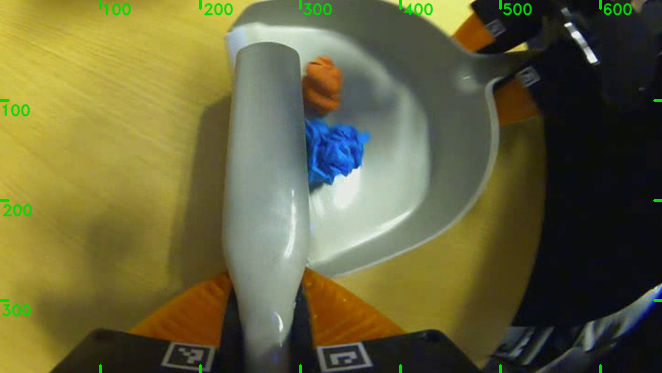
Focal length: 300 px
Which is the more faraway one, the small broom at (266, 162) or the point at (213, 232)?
the point at (213, 232)
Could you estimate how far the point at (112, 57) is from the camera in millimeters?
165 millimeters
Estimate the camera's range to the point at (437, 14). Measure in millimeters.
277 millimeters
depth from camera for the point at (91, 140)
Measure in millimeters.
153 millimeters
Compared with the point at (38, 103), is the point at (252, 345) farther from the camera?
no
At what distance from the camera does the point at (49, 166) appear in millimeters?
138 millimeters
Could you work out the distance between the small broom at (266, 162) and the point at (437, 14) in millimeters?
308 millimeters
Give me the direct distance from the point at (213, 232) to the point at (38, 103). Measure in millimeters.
190 millimeters
